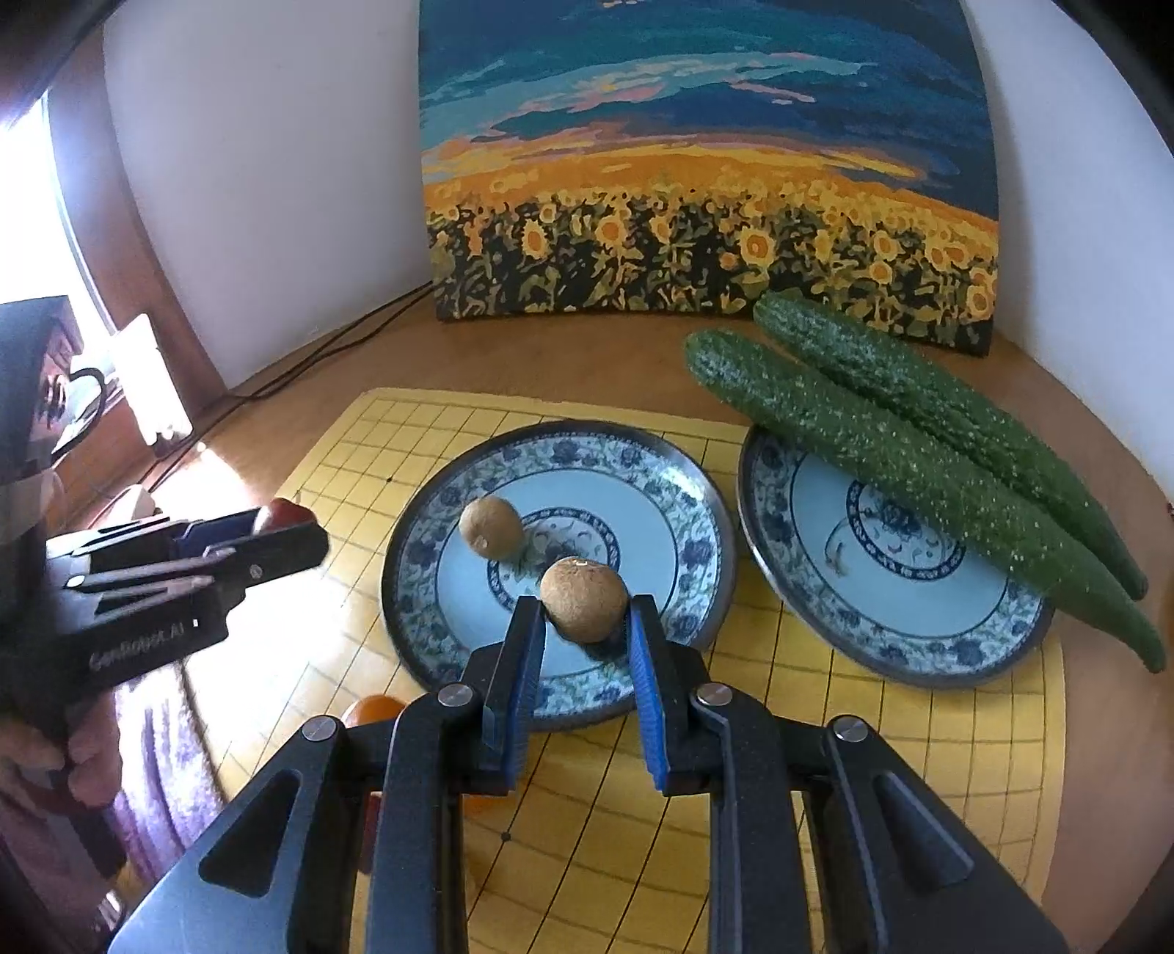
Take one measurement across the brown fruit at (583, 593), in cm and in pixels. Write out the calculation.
Physical size ≈ 2.2 cm
Opposite edges: (568, 639), (594, 562)
Size in pixels = √((594 - 568)² + (639 - 562)²) = 81 px
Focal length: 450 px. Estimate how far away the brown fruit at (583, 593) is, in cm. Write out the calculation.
Depth = focal length × physical size / size in pixels = 450 × 2.2 / 81 = 12.2 cm
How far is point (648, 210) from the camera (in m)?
0.288
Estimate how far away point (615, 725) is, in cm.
14.4
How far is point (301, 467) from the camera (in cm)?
26.9
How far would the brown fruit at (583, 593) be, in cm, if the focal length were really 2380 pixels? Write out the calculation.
Depth = focal length × physical size / size in pixels = 2380 × 2.2 / 81 = 64.6 cm
